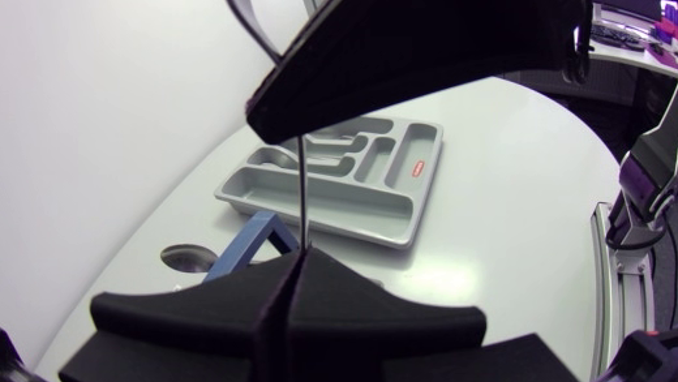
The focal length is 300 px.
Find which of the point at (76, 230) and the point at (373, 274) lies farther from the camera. the point at (76, 230)
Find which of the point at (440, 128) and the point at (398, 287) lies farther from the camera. the point at (440, 128)
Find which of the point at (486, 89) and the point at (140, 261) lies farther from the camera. the point at (486, 89)
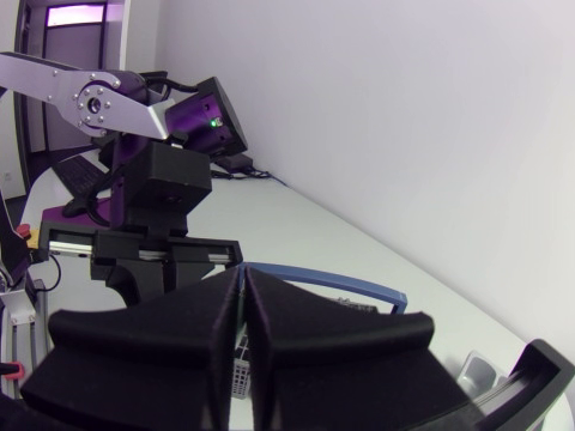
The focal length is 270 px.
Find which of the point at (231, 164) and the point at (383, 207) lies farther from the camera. the point at (231, 164)
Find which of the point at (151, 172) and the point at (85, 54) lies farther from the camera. the point at (85, 54)
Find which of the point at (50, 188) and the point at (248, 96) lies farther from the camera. the point at (248, 96)
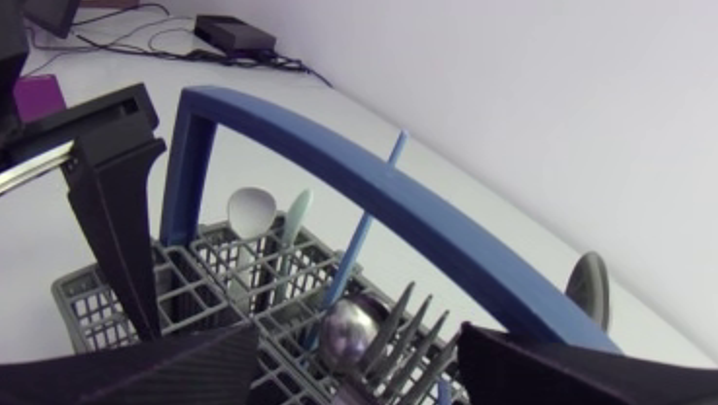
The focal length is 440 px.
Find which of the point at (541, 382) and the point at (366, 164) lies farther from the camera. the point at (366, 164)
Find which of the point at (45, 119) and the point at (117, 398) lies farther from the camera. the point at (45, 119)
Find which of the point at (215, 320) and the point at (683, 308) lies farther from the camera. the point at (683, 308)
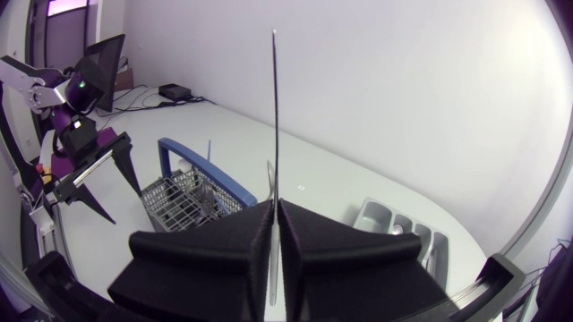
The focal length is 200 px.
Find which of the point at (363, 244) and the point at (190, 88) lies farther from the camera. the point at (190, 88)
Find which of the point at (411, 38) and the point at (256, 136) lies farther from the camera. the point at (256, 136)
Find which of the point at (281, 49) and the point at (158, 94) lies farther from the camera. the point at (158, 94)
